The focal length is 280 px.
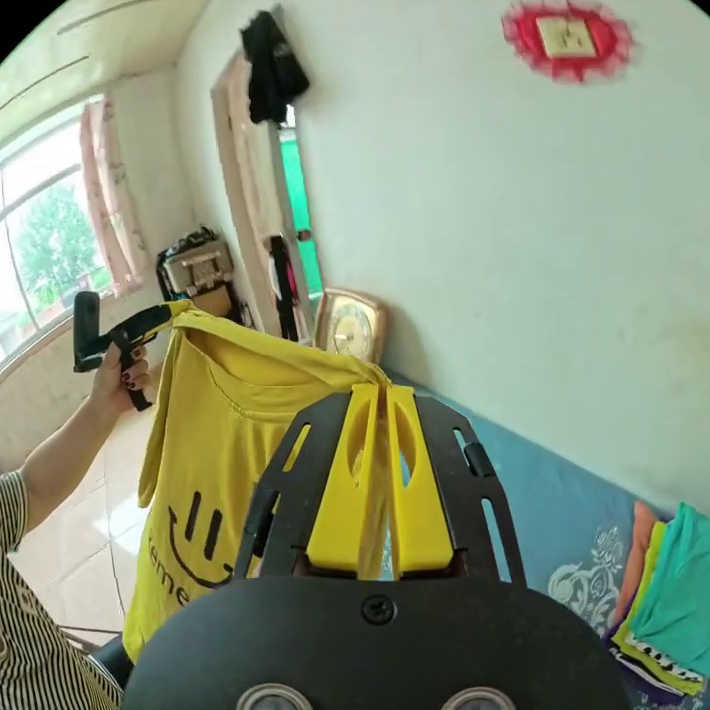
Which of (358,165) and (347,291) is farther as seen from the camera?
(347,291)

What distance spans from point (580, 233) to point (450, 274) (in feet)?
1.188

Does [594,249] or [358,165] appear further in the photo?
[358,165]

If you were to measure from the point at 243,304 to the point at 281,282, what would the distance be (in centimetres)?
124.9

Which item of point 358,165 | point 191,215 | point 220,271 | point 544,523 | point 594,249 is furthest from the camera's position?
point 191,215

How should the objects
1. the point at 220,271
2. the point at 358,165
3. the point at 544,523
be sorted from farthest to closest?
the point at 220,271 → the point at 358,165 → the point at 544,523

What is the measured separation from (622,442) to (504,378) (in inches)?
14.94

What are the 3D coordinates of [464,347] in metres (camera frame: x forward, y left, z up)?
(0.799, -0.327, 0.030)

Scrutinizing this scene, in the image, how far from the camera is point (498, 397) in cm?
76.5

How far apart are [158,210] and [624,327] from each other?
10.979 ft

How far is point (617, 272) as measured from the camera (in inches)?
15.58

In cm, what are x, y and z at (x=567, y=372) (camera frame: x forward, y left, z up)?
(56.4, -52.2, -2.8)

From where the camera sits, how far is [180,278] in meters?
1.887

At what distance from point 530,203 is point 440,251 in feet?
0.926

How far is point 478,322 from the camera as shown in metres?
0.727

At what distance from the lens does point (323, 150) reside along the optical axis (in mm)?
891

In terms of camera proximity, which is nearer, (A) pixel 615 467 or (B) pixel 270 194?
(A) pixel 615 467

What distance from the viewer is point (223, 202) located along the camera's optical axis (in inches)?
70.39

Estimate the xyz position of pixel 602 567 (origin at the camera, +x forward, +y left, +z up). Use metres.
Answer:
(0.349, -0.570, -0.472)

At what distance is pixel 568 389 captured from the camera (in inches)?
22.56

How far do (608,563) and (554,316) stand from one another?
0.620 metres

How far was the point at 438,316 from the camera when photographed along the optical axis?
2.720 ft

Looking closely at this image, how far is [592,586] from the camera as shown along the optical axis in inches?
12.79
